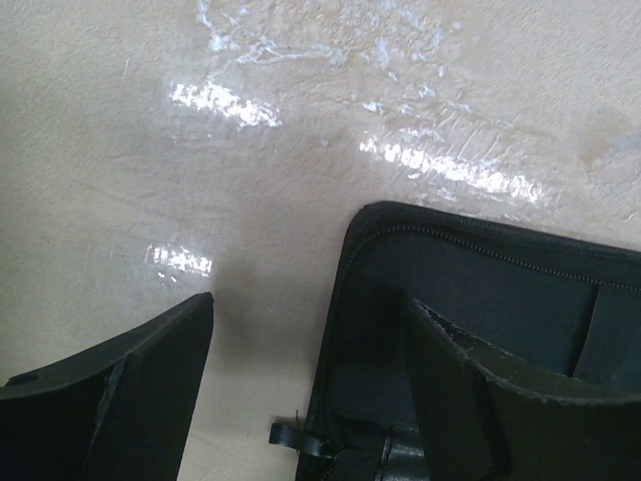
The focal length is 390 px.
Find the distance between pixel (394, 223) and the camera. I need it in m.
around 0.145 m

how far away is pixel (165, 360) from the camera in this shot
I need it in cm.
around 10.4 cm

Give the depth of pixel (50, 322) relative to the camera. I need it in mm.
around 158 mm

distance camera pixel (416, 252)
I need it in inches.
around 5.7 in

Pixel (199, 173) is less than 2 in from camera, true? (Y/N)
N

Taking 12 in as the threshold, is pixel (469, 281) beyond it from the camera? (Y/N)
N

